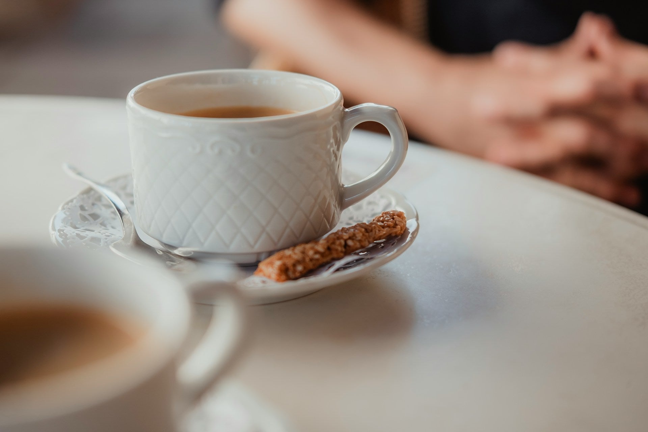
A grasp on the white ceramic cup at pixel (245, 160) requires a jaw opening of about 75 millimeters.
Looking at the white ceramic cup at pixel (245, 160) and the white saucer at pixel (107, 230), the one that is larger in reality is the white saucer.
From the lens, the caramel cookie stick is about 355 millimeters away.
